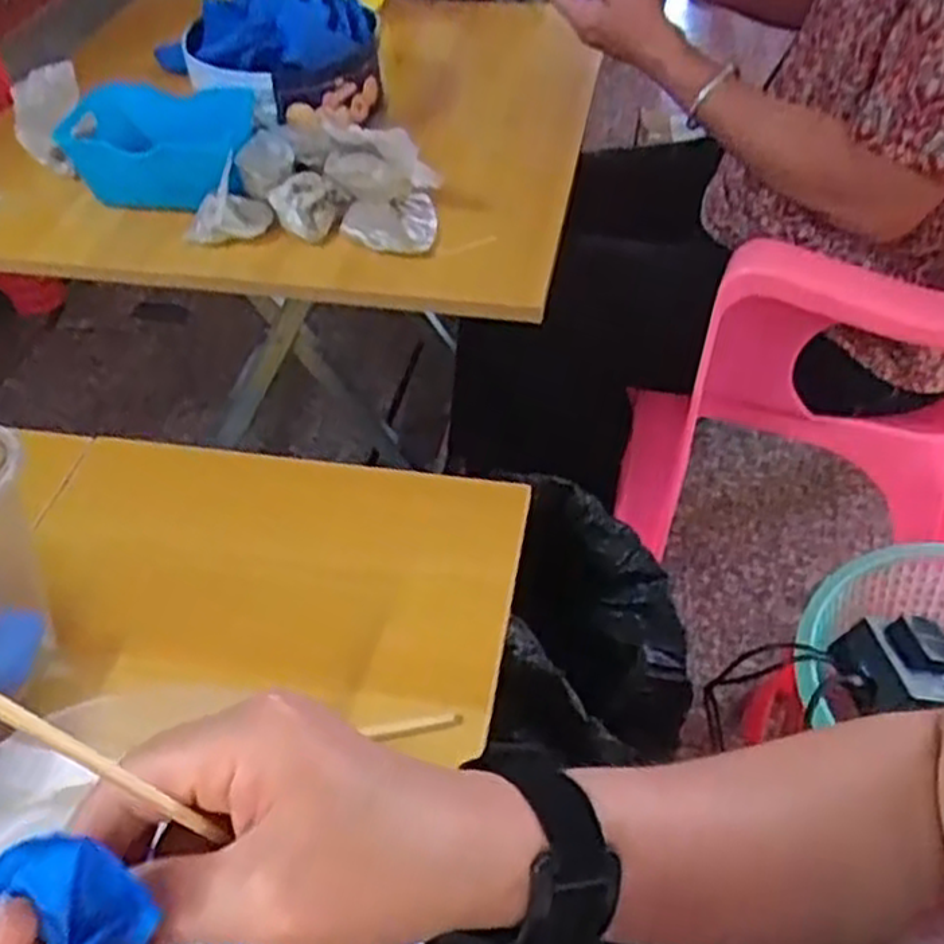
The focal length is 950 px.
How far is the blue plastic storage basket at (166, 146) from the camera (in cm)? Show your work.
Opposite edges: (54, 130), (246, 142)
Real span ≈ 17.0 cm
Span in the image = √((246 − 54)² + (142 − 130)²) = 192 px
Distance from the camera = focal length × real span ÷ span in the image = 950 × 17.0 ÷ 192 = 84.1 cm
